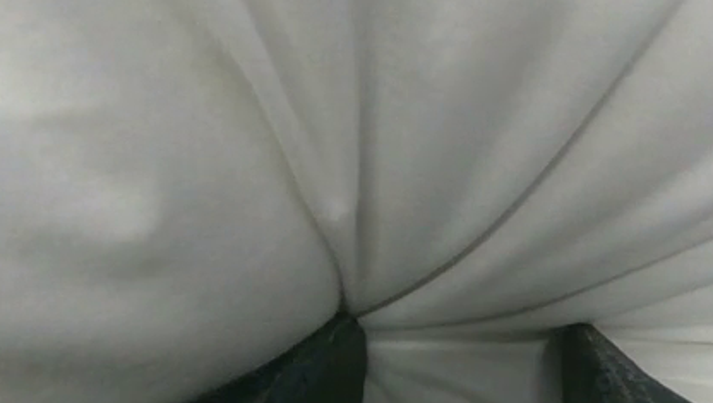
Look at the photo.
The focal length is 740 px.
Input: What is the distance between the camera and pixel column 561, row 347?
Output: 5.1 inches
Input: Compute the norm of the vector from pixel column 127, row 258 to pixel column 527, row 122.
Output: 2.2 inches
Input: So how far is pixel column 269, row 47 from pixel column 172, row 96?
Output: 0.5 inches
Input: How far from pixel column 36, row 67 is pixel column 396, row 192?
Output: 1.8 inches
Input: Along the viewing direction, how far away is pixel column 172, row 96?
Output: 3.7 inches
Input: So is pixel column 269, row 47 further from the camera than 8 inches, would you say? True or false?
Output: false
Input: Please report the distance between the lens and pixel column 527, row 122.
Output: 4.0 inches
